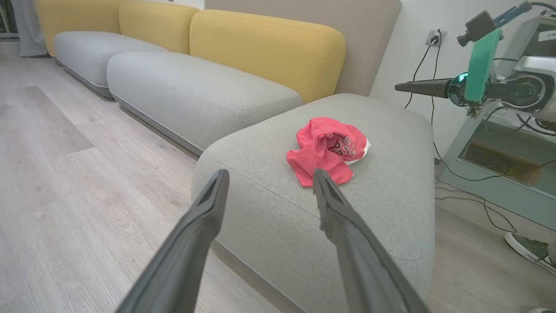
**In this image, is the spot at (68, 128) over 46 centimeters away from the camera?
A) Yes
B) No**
A

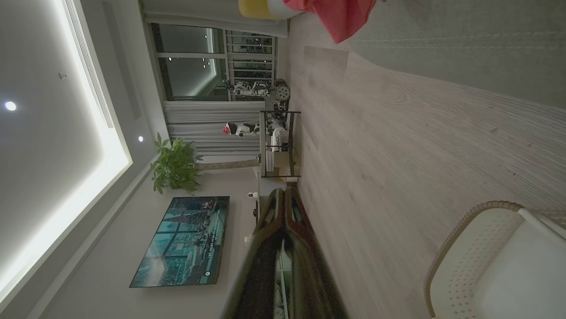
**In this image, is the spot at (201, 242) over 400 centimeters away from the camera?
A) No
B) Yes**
A

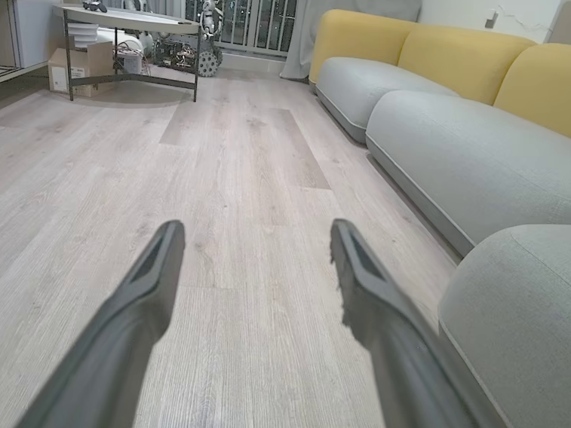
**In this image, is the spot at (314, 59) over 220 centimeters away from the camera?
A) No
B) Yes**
B

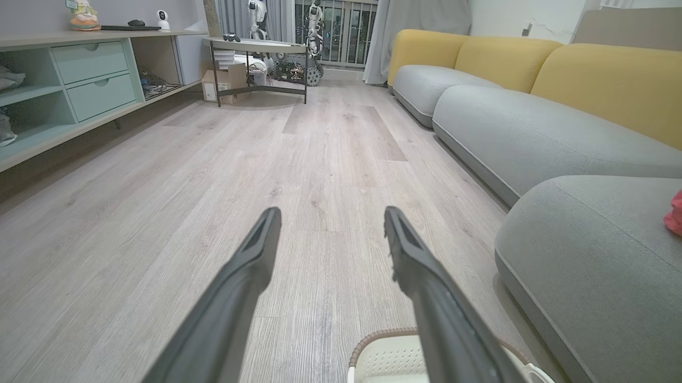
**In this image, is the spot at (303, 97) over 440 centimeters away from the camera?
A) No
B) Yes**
A

